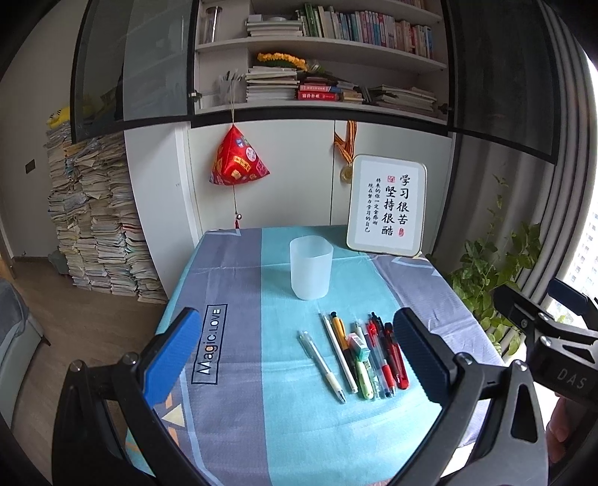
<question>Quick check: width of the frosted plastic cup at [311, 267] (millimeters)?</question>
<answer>Around 71 millimeters.</answer>
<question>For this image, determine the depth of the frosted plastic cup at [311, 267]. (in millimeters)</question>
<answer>Around 375 millimeters.</answer>
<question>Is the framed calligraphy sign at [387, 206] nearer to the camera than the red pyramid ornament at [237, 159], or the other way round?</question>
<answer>The framed calligraphy sign.</answer>
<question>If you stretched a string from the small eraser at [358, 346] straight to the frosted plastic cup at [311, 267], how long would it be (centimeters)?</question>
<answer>Around 14.7 centimeters.</answer>
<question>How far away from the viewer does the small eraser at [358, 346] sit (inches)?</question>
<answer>Around 11.6 inches.</answer>
